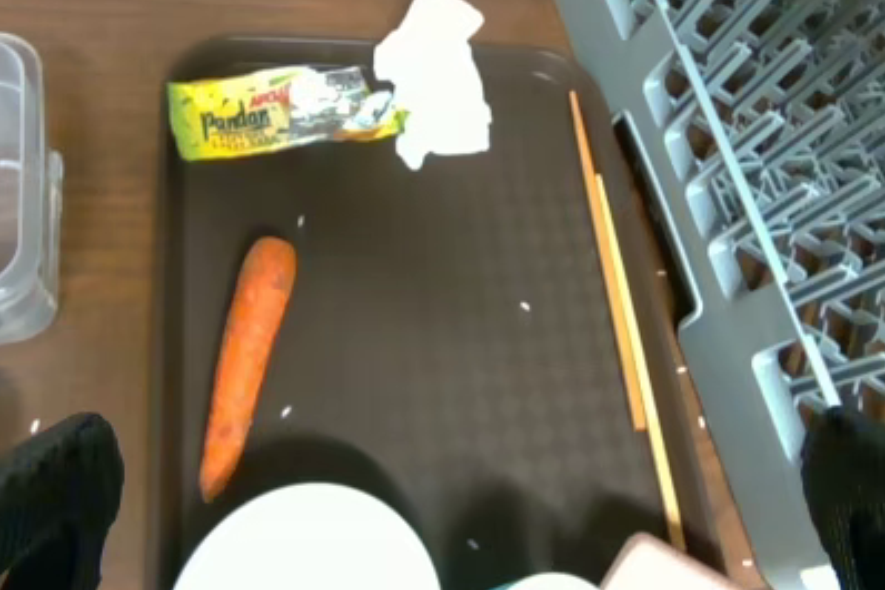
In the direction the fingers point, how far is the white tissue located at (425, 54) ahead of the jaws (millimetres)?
Approx. 410 millimetres.
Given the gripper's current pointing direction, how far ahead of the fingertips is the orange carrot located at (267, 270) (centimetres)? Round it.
The orange carrot located at (267, 270): 26 centimetres.
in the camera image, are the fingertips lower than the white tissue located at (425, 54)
Yes.
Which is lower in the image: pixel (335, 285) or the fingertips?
The fingertips are lower in the image.
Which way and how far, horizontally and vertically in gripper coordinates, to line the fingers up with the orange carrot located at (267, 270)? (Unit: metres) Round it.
Move 0.11 metres to the left and 0.14 metres down.
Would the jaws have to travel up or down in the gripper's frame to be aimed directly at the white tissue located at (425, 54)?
To aim directly at the white tissue located at (425, 54), the end effector must shift, in its own frame, down.
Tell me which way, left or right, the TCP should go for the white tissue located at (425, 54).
I'm going with left.
